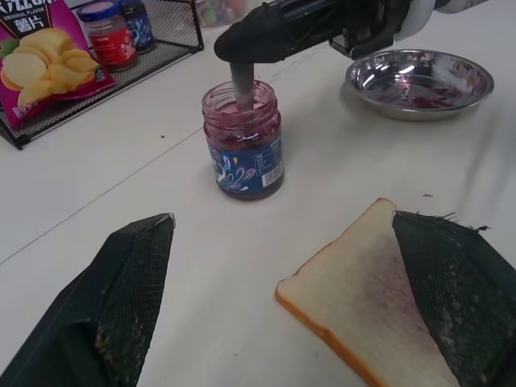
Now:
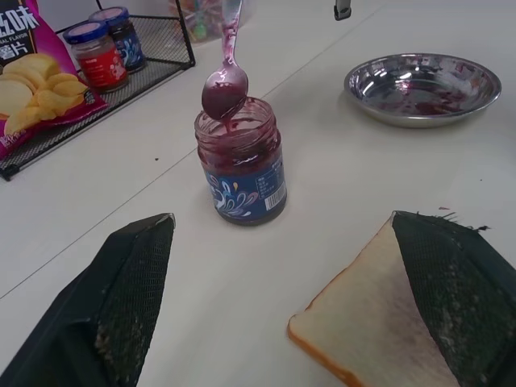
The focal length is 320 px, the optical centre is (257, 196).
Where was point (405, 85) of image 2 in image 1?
[405, 80]
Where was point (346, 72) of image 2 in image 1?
[348, 64]
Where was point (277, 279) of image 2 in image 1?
[269, 249]
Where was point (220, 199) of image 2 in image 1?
[221, 173]
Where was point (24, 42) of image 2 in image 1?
[41, 16]
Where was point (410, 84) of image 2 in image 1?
[410, 79]
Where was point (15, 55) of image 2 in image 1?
[32, 28]
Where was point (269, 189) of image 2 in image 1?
[267, 166]
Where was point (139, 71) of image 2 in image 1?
[148, 52]
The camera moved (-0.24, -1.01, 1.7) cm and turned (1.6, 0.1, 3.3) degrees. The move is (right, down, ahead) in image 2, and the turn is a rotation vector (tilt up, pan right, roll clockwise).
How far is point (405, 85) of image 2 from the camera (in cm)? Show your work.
Same point in image 1: (405, 80)
Lens distortion: small
Corrected for the turn = (405, 80) rotated by (-1.6, -0.1, -3.3) degrees = (396, 82)
Disparity in x = 396 - 405 = -9 px, too small to triangulate
Depth ≈ 34.2 cm
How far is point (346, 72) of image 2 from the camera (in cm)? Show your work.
Same point in image 1: (348, 64)
Lens distortion: small
Corrected for the turn = (348, 64) rotated by (-1.6, -0.1, -3.3) degrees = (339, 69)
Disparity in x = 339 - 346 = -7 px, too small to triangulate
Depth ≈ 40.1 cm
